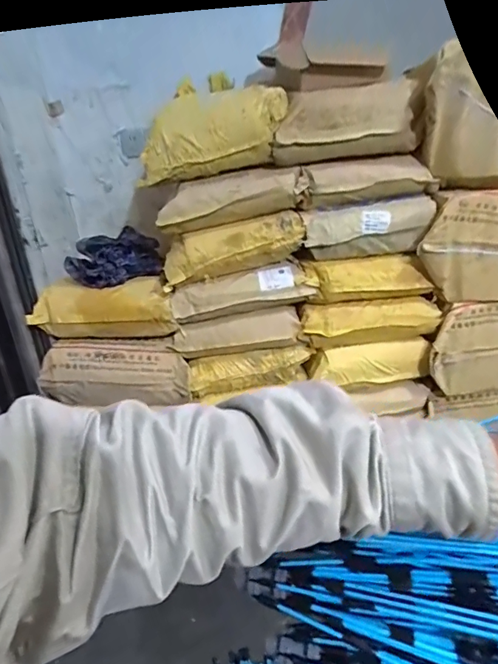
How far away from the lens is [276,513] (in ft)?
0.734

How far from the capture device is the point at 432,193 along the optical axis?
1.211m

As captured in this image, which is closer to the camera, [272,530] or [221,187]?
[272,530]

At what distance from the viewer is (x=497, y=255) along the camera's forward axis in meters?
1.201

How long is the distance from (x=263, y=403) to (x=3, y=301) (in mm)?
1326

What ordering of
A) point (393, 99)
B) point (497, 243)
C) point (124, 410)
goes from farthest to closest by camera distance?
1. point (497, 243)
2. point (393, 99)
3. point (124, 410)

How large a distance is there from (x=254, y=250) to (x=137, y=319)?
39.9cm

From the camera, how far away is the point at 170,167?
1.134 metres

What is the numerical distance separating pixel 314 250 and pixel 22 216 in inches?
31.92

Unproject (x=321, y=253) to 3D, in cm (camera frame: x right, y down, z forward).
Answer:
(20.6, -22.4, 122.5)

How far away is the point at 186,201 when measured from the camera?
1173mm

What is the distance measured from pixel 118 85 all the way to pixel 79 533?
58.86 inches

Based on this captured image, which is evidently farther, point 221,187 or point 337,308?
point 337,308

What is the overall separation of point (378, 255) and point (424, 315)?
0.232 meters

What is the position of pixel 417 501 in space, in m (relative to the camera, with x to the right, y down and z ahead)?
(0.087, 0.087, 0.223)

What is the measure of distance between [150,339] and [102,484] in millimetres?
1141

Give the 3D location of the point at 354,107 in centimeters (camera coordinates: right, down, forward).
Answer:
(26.5, -56.2, 107.9)

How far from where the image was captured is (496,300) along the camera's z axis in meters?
1.250

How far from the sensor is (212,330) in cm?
131.9

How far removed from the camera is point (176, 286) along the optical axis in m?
1.249

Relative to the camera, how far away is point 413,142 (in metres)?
1.143

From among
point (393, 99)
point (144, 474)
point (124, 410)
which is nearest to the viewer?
point (144, 474)
